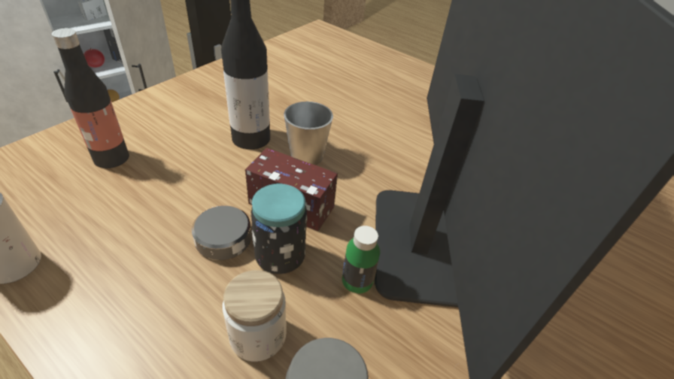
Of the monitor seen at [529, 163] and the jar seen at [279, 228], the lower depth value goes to the monitor.
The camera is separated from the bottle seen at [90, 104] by 0.646 meters.
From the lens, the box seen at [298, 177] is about 0.639 meters away.
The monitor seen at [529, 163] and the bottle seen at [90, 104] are 0.633 meters apart.
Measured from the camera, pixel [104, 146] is 0.701 meters away.
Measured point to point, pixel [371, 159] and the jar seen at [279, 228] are 0.327 meters apart.
